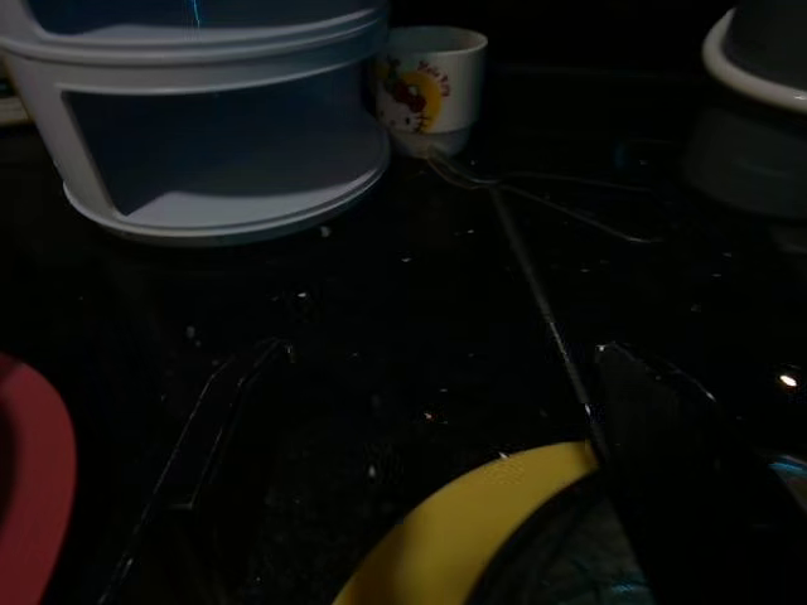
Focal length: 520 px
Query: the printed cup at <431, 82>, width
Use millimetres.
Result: 79 millimetres.
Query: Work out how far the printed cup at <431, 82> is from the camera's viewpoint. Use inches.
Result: 14.1 inches.
